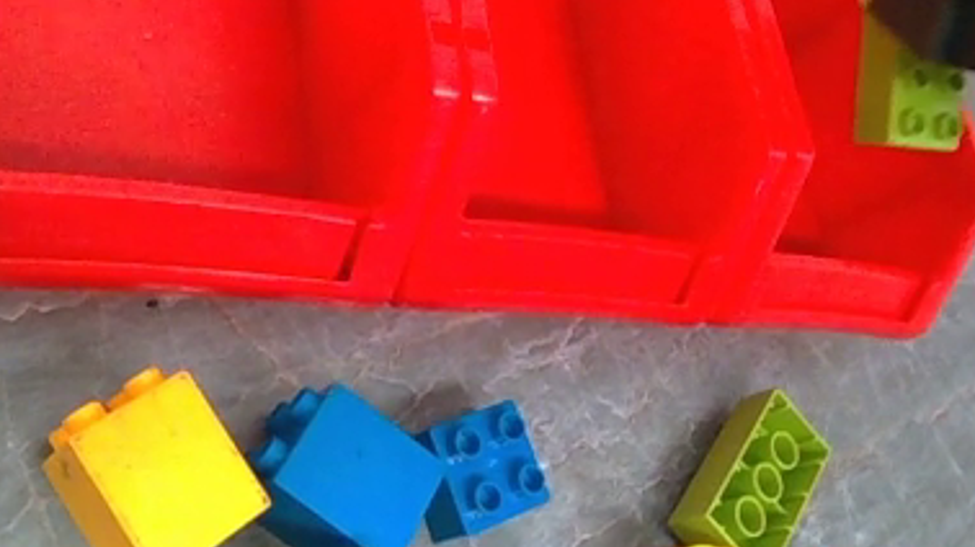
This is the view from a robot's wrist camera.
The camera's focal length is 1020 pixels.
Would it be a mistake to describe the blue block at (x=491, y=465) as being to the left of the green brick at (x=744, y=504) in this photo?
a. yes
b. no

b.

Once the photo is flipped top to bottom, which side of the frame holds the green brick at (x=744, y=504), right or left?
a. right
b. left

a.

